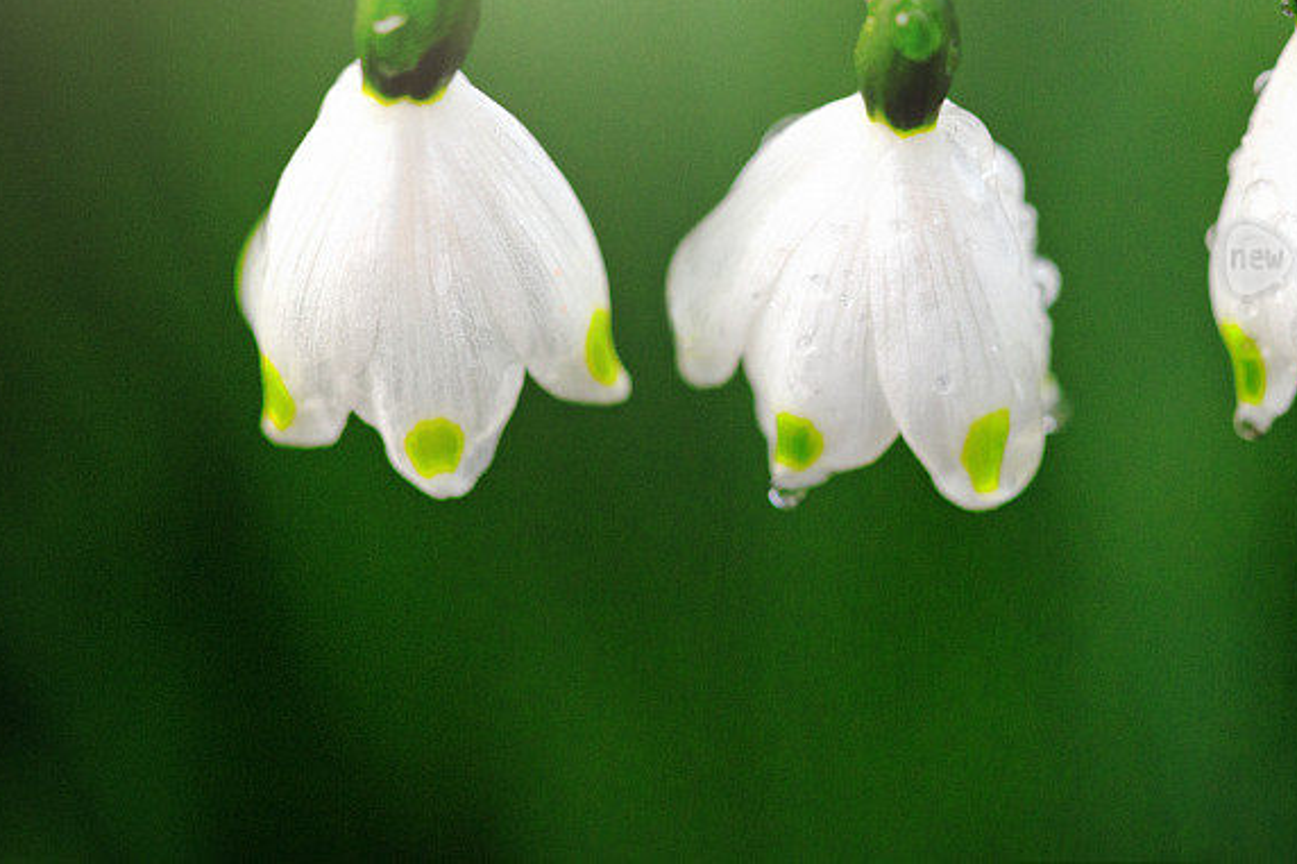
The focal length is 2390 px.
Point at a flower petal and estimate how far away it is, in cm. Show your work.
Location: (960, 325)
Endpoints: (923, 134), (992, 506)
Span in the image = sqrt((992 - 923)^2 + (506 - 134)^2) = 378 px
True span: about 1.8 cm
Depth = focal length * true span / span in the image = 2390 * 1.8 / 378 = 11.4 cm
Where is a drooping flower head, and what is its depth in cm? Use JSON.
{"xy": [420, 270], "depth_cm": 11.0}
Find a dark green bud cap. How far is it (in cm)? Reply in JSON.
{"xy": [413, 7], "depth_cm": 10.4}
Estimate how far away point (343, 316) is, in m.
0.109
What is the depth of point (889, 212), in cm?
11.1
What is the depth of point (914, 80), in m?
0.108
